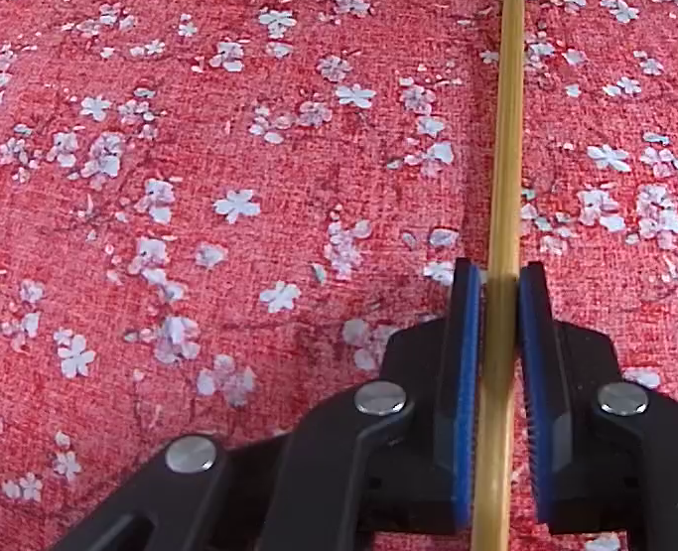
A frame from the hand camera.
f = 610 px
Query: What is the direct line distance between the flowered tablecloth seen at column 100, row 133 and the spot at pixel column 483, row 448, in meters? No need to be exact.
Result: 0.13 meters
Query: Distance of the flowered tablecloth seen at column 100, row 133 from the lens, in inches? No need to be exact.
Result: 6 inches
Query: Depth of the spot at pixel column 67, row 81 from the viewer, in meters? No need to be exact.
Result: 0.17 meters
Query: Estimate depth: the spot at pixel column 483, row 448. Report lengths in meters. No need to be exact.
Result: 0.11 meters
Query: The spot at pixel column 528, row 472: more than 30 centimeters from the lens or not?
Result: no
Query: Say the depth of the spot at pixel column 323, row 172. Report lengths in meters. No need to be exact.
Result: 0.15 meters
